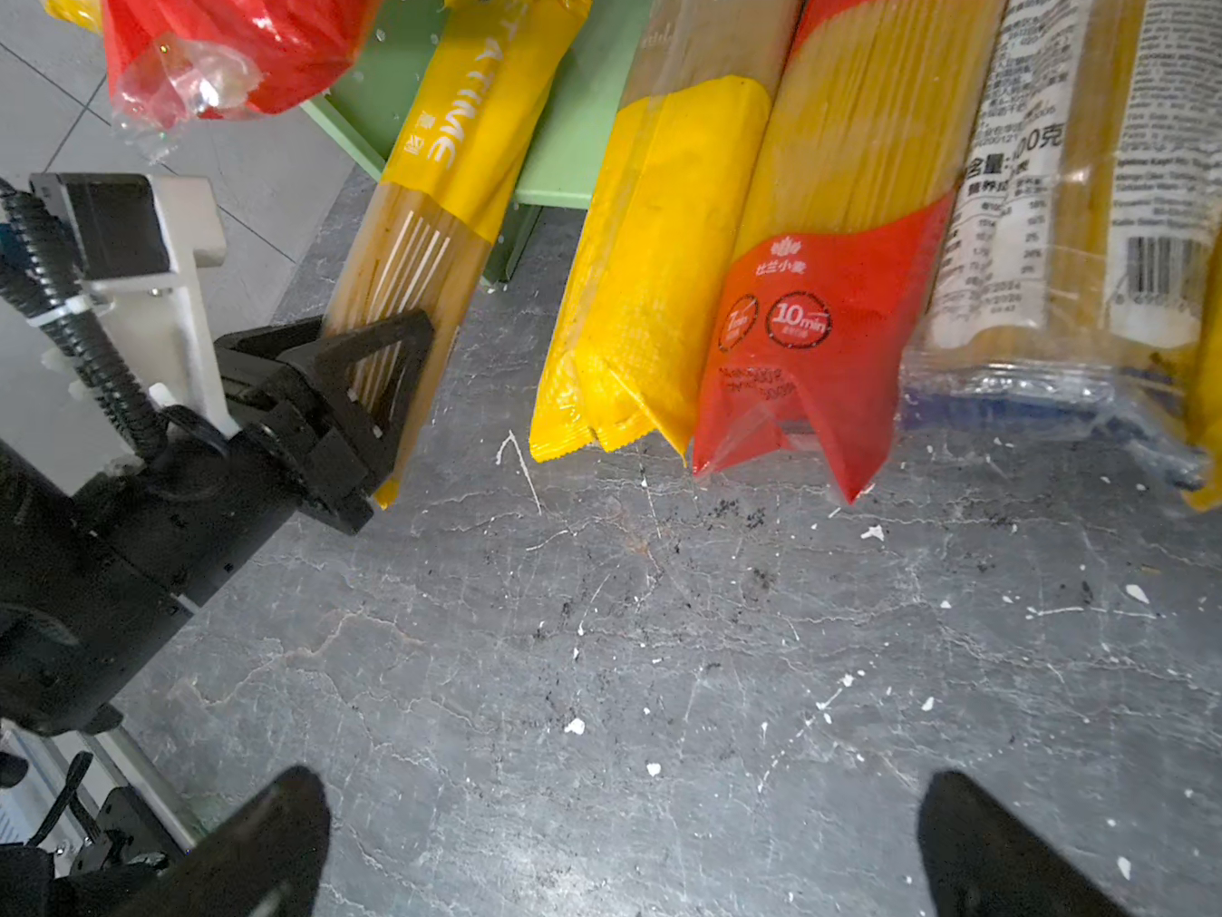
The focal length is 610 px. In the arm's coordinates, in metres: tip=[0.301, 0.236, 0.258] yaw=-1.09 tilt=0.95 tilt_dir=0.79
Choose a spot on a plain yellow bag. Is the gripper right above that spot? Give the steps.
Plain yellow bag: at (660, 280)
Spot straight below the gripper: (812, 753)
Offset right in the picture ≈ -0.018 m
Offset up in the picture ≈ 0.160 m
Picture right, in the arm's axes = (cos(yaw), sin(yaw)) = (cos(-1.09), sin(-1.09)) = (0.462, -0.887)
Picture up, in the arm's axes = (-sin(yaw), cos(yaw)) = (0.887, 0.462)
Move = offset right × picture right + offset up × picture up = -0.018 × (0.462, -0.887) + 0.160 × (0.887, 0.462) = (0.134, 0.090) m
Goal = tip + move = (0.301, 0.236) + (0.134, 0.090) = (0.435, 0.326) m
Distance to move = √(0.134² + 0.090²) = 0.161 m
Lined up (within 0.02 m)? 0.161 ≥ 0.02, so no
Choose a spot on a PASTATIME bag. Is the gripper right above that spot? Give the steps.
PASTATIME bag: at (471, 110)
Spot straight below the gripper: (812, 753)
Offset right in the picture ≈ -0.109 m
Offset up in the picture ≈ 0.276 m
Picture right, in the arm's axes = (cos(yaw), sin(yaw)) = (cos(-1.09), sin(-1.09)) = (0.462, -0.887)
Picture up, in the arm's axes = (-sin(yaw), cos(yaw)) = (0.887, 0.462)
Move = offset right × picture right + offset up × picture up = -0.109 × (0.462, -0.887) + 0.276 × (0.887, 0.462) = (0.194, 0.224) m
Goal = tip + move = (0.301, 0.236) + (0.194, 0.224) = (0.495, 0.460) m
Distance to move = √(0.194² + 0.224²) = 0.296 m
Lined up (within 0.02 m)? 0.296 ≥ 0.02, so no
